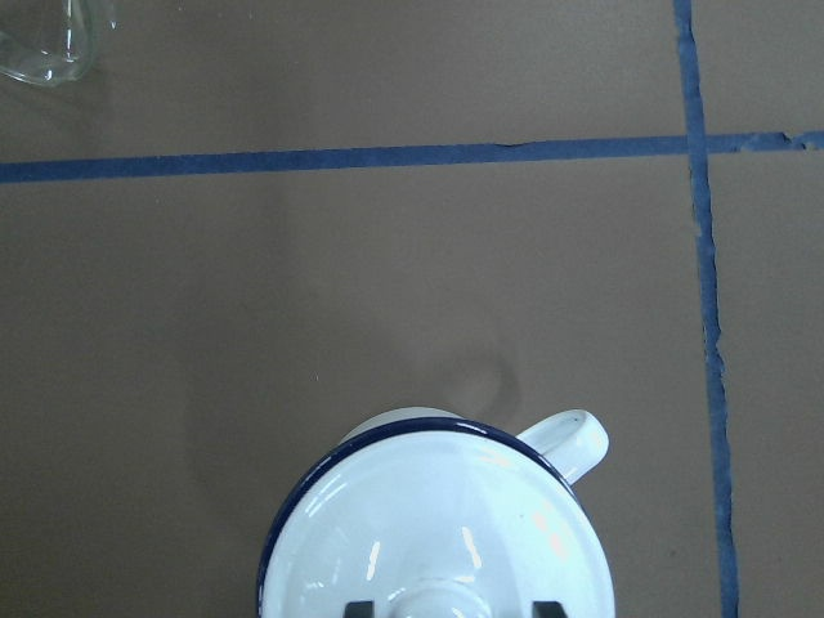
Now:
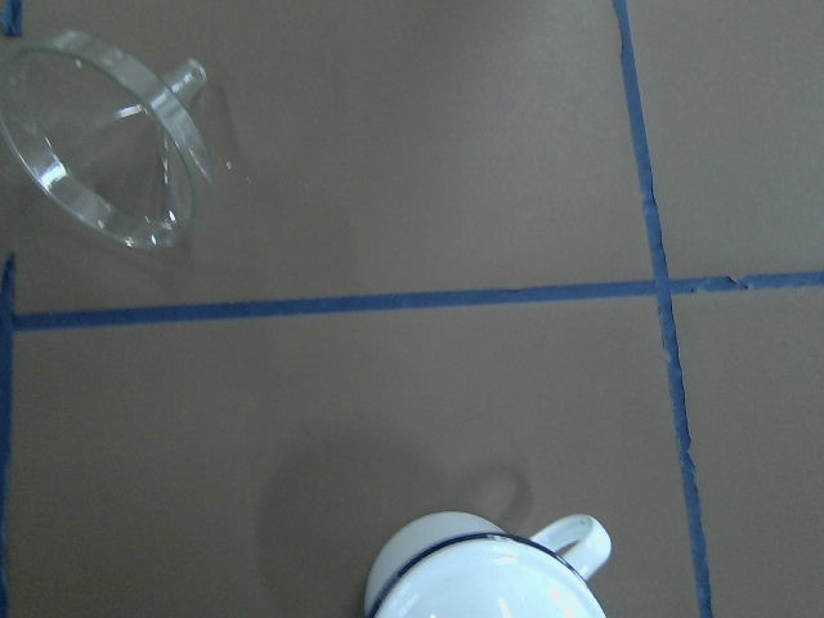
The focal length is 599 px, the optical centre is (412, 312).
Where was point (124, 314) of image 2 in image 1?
[28, 169]
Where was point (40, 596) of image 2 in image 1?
out of view
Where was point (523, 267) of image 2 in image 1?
[520, 115]
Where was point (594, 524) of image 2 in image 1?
[589, 421]
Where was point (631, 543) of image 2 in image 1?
[636, 448]
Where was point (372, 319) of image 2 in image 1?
[330, 179]
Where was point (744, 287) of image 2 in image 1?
[801, 147]
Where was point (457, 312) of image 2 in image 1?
[436, 171]
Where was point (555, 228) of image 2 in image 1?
[563, 67]
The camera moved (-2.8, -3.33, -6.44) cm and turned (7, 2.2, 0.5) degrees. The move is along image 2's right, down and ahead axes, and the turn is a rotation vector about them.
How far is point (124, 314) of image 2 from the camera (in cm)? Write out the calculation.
Match in image 1: (28, 169)
Lens distortion: small
Without the rotation = (28, 169) rotated by (-7, -2.2, -0.5) degrees = (2, 245)
Shift in x = 2 - 124 = -122 px
Pixels from centre = 2 - 412 = -410 px
Depth = (focal length * move right - pixels from centre * move ahead) / shift = (599 * (-2.8) - (-410) * (-6.44)) / (-122) = (-1677.2 - 2640.4) / (-122) = -4317.6 / (-122) = 35.4 cm
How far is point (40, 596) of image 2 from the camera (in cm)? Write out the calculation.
Match in image 1: out of view, so can't triangulate
Estimated depth ≈ 32.2 cm
